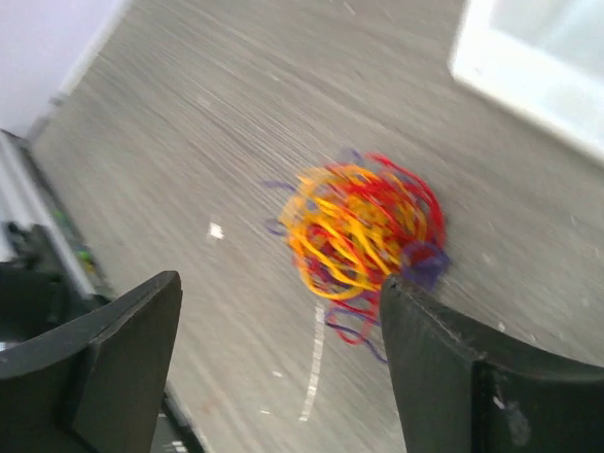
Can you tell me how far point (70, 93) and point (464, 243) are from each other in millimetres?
470

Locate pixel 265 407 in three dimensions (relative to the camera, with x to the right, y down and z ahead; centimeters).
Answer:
(-2.2, 10.8, 26.4)

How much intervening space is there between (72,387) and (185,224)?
27.4cm

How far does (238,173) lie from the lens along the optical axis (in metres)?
0.331

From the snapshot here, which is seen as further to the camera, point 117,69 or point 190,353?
point 117,69

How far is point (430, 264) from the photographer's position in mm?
230

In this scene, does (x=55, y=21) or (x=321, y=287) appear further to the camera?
(x=55, y=21)

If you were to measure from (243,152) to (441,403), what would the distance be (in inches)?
10.58

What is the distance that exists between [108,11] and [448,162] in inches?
18.00

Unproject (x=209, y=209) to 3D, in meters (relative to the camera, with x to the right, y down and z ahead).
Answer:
(-0.070, -0.013, 0.335)

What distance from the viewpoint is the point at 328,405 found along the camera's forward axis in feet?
0.808

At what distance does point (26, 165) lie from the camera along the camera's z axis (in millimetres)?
515

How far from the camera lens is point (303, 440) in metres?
0.248

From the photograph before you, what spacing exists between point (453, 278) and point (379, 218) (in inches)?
2.37

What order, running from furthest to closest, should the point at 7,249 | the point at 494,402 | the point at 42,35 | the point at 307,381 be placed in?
the point at 42,35 → the point at 7,249 → the point at 307,381 → the point at 494,402

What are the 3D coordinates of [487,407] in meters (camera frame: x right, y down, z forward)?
(0.030, 0.029, 0.073)

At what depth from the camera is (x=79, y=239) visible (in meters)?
0.409

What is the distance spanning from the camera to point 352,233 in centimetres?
20.6

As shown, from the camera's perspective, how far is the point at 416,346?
11.0 cm

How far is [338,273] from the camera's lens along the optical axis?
0.219 metres

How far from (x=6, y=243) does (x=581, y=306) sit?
50.8cm

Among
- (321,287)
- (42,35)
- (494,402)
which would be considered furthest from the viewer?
(42,35)

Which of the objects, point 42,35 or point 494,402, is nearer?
point 494,402
